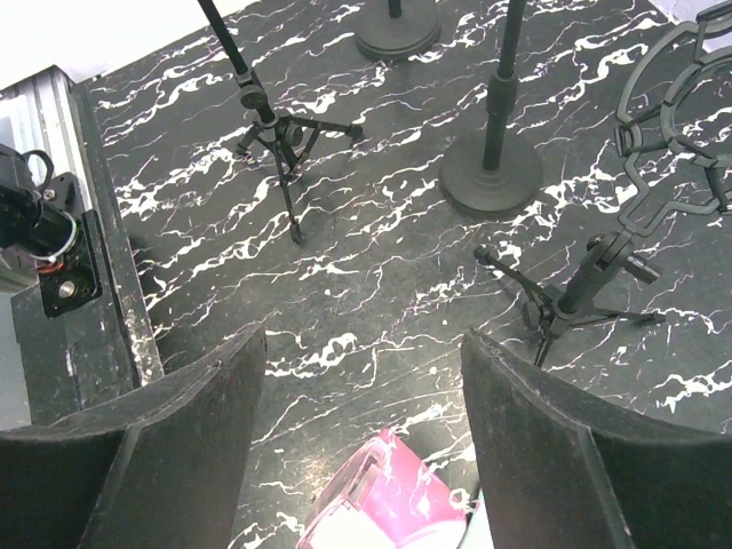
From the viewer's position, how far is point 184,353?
0.481 metres

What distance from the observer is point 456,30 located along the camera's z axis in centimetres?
57.8

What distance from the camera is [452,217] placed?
1.590 feet

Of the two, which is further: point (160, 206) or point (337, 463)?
point (160, 206)

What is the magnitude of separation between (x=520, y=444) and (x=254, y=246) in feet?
1.498

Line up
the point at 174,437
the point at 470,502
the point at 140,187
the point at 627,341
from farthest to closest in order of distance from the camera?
the point at 140,187 → the point at 627,341 → the point at 470,502 → the point at 174,437

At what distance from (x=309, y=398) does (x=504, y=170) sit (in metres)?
0.310

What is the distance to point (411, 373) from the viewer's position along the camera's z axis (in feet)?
1.422

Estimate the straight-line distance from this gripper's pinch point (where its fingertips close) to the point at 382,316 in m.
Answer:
0.311

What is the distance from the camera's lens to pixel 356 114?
0.556 m

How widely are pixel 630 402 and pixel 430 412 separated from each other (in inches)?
6.95

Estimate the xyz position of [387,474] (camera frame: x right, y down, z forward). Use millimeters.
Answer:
(15, 140, 320)

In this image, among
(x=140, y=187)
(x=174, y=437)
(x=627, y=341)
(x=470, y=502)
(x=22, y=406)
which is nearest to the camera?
(x=174, y=437)

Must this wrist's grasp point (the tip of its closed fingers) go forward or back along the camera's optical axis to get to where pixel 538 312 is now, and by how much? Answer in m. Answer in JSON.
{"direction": "forward", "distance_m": 0.207}

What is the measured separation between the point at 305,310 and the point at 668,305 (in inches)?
13.86

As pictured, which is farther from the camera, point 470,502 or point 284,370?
point 284,370

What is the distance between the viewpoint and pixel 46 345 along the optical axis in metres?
0.512

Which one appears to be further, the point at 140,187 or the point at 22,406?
the point at 140,187

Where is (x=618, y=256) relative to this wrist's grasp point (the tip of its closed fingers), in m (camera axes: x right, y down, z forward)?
(0.137, -0.032, 0.091)

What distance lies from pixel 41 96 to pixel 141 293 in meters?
0.405

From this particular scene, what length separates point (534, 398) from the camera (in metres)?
0.087

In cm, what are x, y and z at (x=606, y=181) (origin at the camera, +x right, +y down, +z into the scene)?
(25.4, -10.3, 47.0)

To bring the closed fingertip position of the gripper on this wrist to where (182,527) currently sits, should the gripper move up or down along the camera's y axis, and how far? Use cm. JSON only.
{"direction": "down", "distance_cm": 2.7}

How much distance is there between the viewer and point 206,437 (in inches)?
3.76

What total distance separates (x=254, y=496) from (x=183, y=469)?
0.380 metres

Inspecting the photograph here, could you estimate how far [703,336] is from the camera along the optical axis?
1.317 feet

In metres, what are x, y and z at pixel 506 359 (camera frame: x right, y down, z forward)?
(0.035, 0.020, 0.113)
